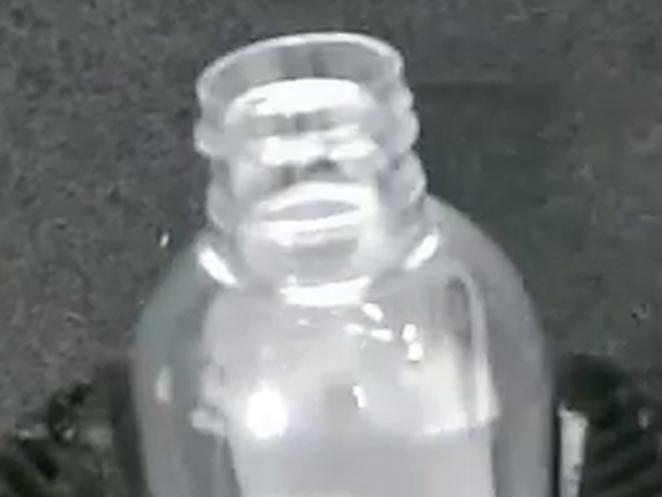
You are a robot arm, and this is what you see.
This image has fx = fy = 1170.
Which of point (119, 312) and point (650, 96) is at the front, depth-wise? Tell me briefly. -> Point (650, 96), I think.
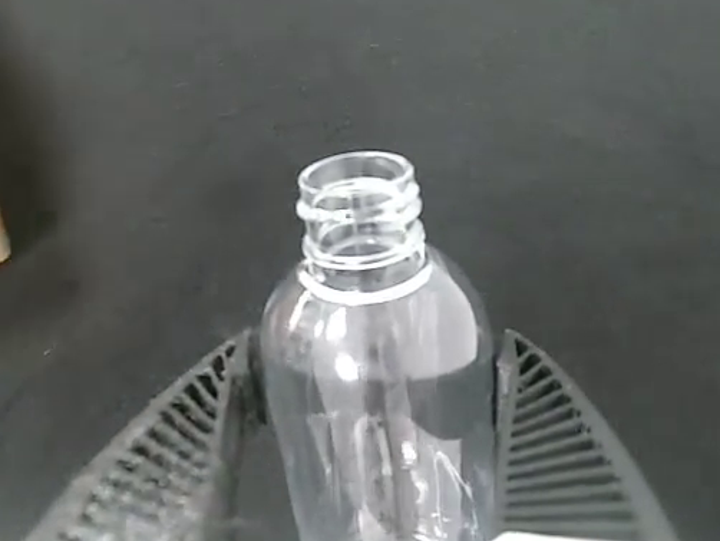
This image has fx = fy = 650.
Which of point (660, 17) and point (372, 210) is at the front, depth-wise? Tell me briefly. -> Point (372, 210), I think.
